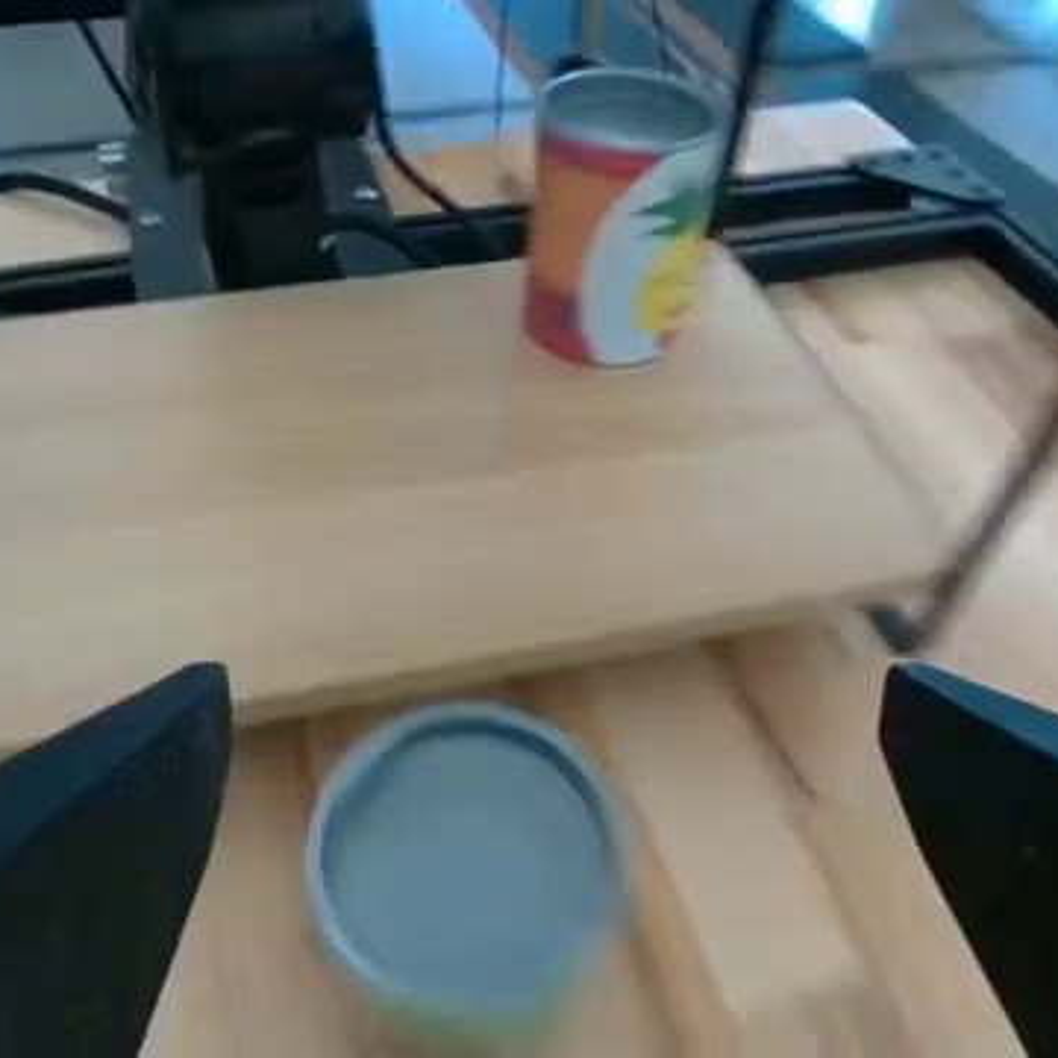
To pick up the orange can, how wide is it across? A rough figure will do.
2 in.
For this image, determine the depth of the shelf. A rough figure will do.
12 in.
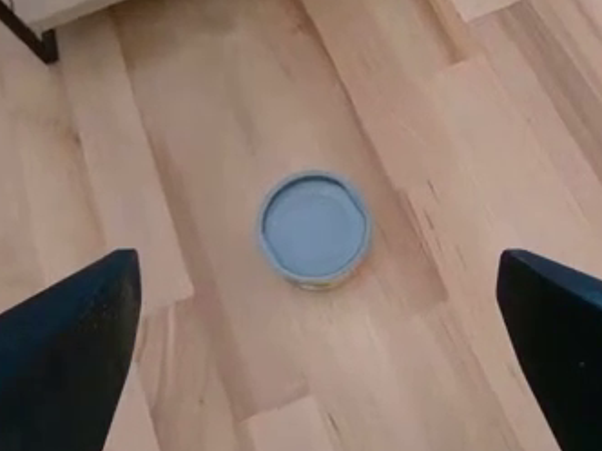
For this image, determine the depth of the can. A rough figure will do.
13 in.
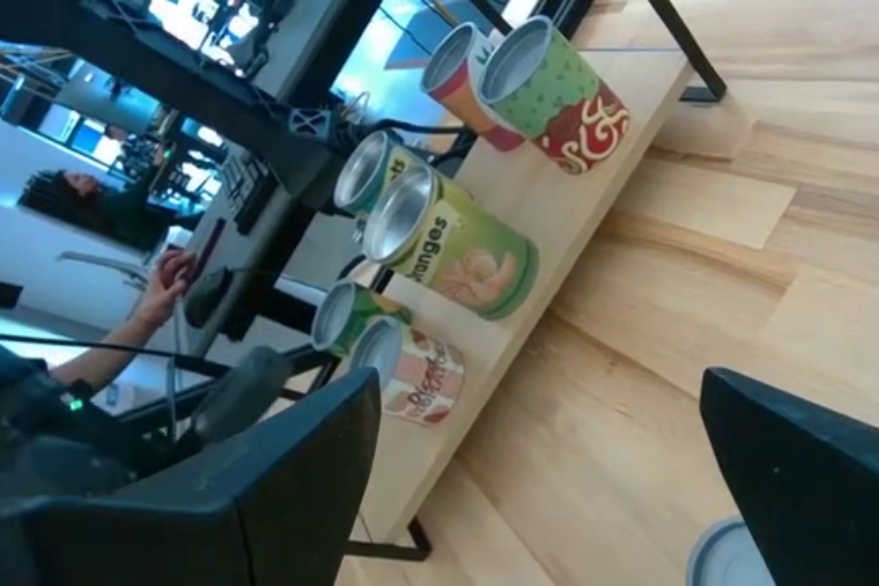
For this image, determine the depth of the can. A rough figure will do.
13 in.
